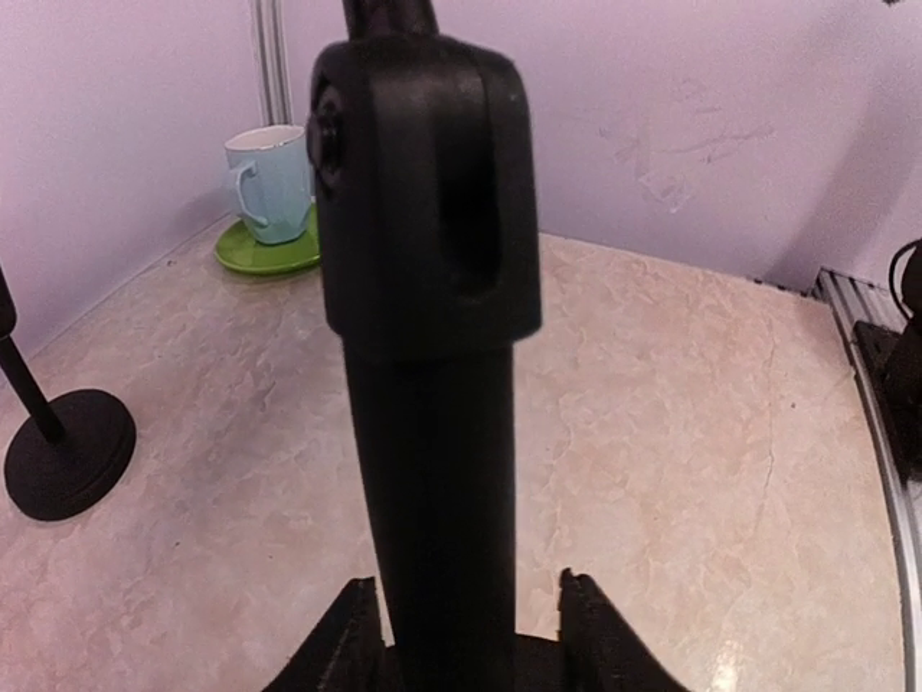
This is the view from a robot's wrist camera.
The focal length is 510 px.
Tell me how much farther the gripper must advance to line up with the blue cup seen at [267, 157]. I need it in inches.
15.7 inches.

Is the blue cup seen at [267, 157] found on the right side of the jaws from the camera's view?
No.

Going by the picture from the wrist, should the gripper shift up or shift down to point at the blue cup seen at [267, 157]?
Up.

